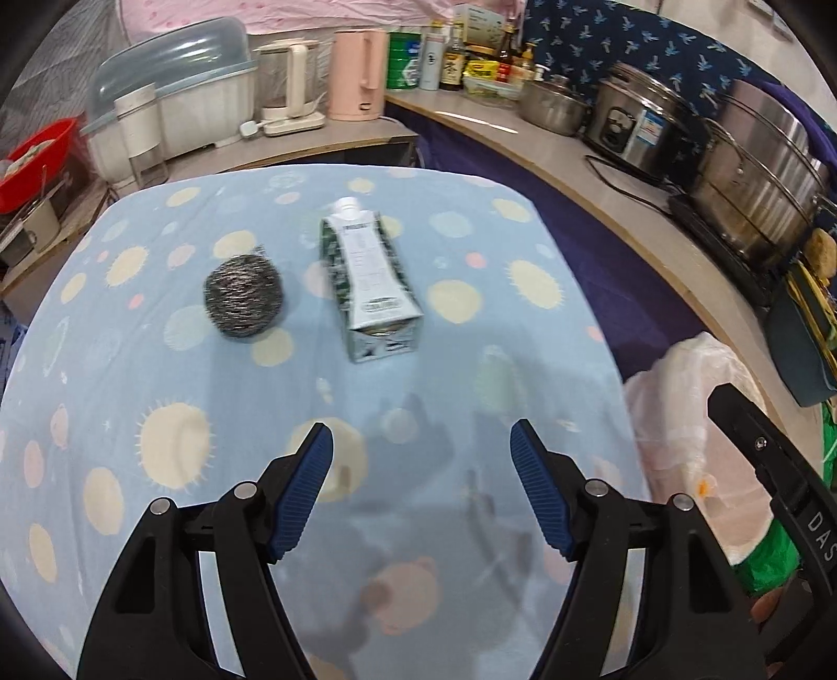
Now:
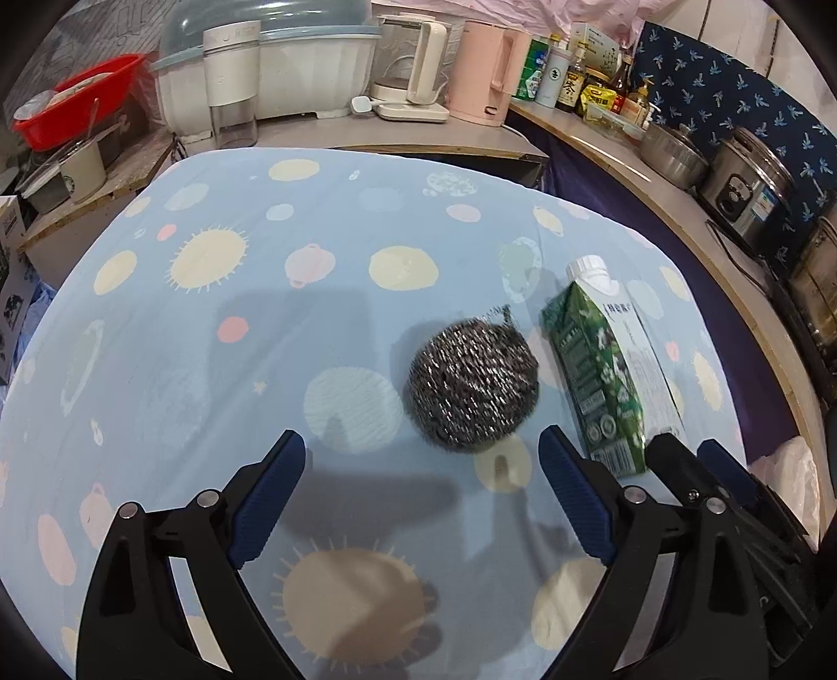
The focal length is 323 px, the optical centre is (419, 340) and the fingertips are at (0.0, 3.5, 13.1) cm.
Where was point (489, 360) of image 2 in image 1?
[235, 275]
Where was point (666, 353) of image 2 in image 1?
[465, 263]
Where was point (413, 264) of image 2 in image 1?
[240, 241]
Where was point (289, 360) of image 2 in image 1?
[161, 309]
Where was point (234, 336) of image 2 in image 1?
[136, 304]
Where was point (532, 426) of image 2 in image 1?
[293, 321]
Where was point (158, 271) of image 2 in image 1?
[99, 280]
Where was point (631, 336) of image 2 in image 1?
[362, 242]
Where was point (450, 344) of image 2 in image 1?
[218, 273]
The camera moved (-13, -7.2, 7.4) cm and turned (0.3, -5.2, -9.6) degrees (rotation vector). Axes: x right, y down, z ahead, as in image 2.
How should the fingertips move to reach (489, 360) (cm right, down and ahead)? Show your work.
Same point in image 1: (235, 275)
Lens distortion: too large to triangulate
Depth: about 13.0 cm
Right of the camera = (x - centre x) * depth / focal length = (489 - 419) * 13.0 / 323 = 2.8 cm
Down from the camera = (y - centre y) * depth / focal length = (360 - 340) * 13.0 / 323 = 0.8 cm
From the fingertips = (right, down, depth) - fingertips = (2.8, 0.8, 13.0) - (0.0, 3.5, 13.1) = (2.8, -2.7, -0.1) cm
Is that point where the fingertips would close? no
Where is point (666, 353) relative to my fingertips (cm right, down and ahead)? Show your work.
Same point in image 1: (465, 263)
Lens distortion: too large to triangulate
Depth: about 21.7 cm
Right of the camera: about 21.2 cm
Down from the camera: about 1.2 cm
From the fingertips = (right, down, depth) - fingertips = (21.2, 1.2, 21.7) - (0.0, 3.5, 13.1) = (21.2, -2.3, 8.6) cm
Is that point where the fingertips would close? no
